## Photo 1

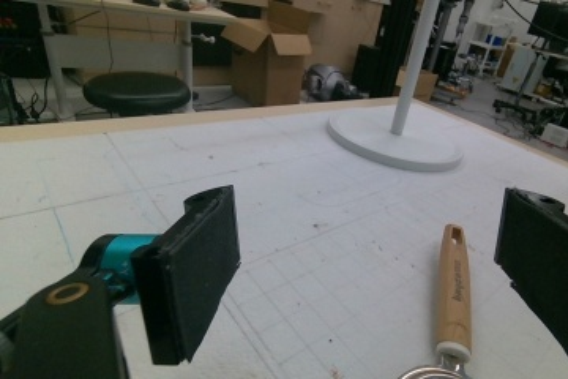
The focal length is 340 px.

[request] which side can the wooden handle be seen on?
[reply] Right.
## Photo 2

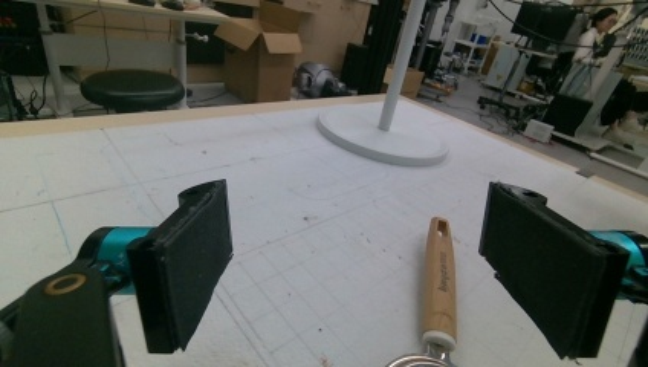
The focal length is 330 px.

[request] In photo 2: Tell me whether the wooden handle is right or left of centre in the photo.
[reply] Right.
